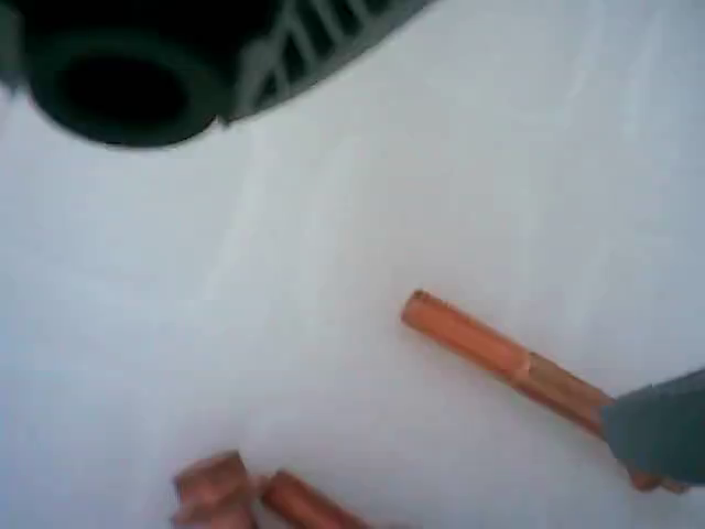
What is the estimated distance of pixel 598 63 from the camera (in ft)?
0.730

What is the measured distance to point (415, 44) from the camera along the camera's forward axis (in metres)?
0.229

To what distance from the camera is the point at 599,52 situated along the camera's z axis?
22.2cm

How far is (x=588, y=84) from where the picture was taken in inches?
8.80

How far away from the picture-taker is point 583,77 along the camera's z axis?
0.732 ft

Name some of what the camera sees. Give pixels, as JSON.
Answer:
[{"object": "black sleeve", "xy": [109, 84]}]

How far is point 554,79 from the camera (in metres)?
0.224

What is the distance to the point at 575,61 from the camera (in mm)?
223

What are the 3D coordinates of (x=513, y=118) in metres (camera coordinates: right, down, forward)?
(0.068, -0.067, 0.227)

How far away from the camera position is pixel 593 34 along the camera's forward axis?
22.2 centimetres
